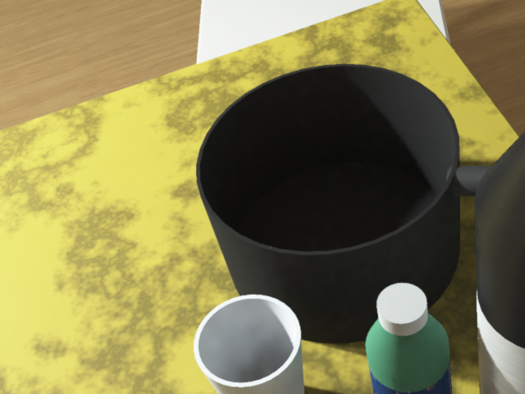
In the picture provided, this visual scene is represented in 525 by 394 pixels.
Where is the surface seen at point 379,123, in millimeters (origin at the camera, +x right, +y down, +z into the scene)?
(100, -63, 811)

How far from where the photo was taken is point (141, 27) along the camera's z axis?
8.398 feet

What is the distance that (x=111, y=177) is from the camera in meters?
0.91

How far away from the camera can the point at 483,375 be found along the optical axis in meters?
0.60

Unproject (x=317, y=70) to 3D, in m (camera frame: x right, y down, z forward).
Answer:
(0.045, -0.105, 0.782)

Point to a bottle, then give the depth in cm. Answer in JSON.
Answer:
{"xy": [408, 345], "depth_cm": 57.8}

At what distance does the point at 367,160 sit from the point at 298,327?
255 millimetres

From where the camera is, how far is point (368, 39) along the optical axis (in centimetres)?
97.5

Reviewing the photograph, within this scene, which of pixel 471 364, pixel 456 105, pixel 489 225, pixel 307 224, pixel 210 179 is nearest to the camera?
pixel 489 225

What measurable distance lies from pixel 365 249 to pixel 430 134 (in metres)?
0.16

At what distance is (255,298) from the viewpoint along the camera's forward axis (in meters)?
0.66

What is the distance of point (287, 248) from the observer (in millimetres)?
803

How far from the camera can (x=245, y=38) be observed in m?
1.69

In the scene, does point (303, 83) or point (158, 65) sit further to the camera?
point (158, 65)

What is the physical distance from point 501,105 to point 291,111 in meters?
1.41

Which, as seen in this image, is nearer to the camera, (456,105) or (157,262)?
(157,262)

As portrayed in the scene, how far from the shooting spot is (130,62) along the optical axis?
2464mm

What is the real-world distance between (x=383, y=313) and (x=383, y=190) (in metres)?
0.27
